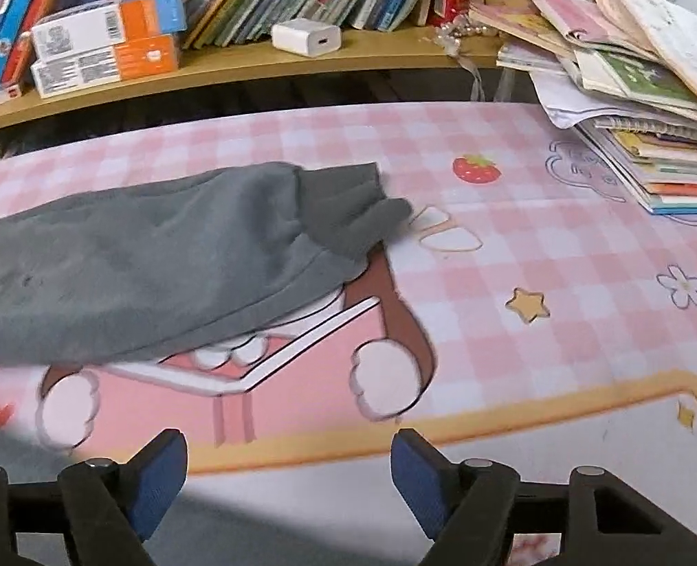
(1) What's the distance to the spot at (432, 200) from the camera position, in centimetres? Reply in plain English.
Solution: The spot at (432, 200) sits 34.6 centimetres from the camera.
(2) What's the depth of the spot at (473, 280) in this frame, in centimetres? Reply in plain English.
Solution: Measured from the camera, the spot at (473, 280) is 29.2 centimetres away.
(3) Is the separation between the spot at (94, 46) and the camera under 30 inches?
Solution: Yep.
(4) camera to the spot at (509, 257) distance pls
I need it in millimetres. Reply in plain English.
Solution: In camera coordinates, the spot at (509, 257) has a depth of 307 millimetres.
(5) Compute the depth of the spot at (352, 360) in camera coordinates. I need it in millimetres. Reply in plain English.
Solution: The spot at (352, 360) lies at roughly 251 millimetres from the camera.
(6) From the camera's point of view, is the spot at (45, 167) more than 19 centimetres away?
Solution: Yep.
